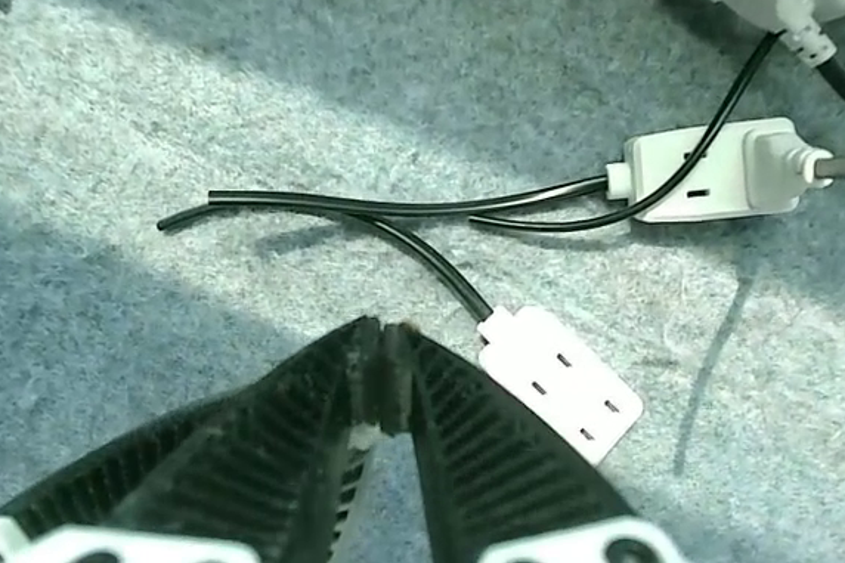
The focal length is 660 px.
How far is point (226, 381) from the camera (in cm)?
22.2
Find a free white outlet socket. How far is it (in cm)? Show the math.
Position in the image: (559, 387)
Opposite edges: (491, 317), (624, 434)
Apparent size = √((624 - 491)² + (434 - 317)²) = 177 px
Real size ≈ 5.9 cm
Depth = focal length · real size / apparent size = 660 · 5.9 / 177 = 22.0 cm
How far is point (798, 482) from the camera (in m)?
0.22
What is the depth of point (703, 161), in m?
0.19
